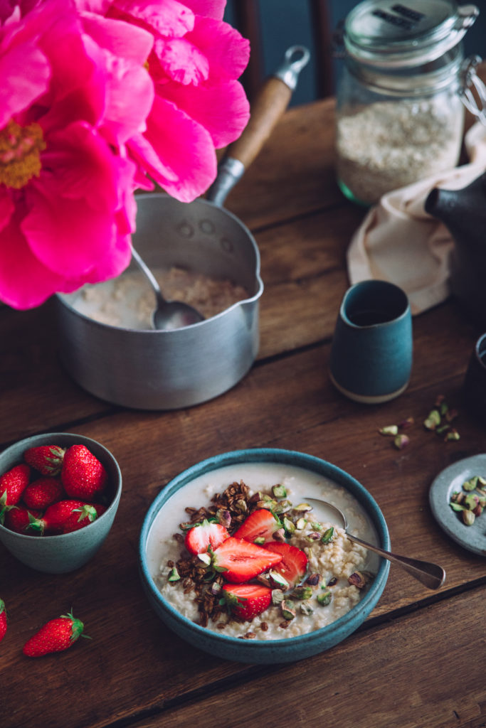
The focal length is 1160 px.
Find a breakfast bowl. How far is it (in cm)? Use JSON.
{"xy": [322, 564], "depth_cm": 77.6}
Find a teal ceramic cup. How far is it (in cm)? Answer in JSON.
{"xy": [371, 343], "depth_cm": 86.9}
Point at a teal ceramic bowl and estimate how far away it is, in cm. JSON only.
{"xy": [263, 646], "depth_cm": 72.3}
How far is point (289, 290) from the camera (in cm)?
102.1
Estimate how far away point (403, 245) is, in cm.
104.2
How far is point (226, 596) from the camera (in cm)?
75.2
